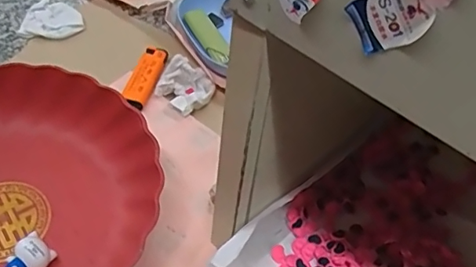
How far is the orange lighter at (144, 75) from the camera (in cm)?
49.9
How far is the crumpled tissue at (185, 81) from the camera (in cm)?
48.6
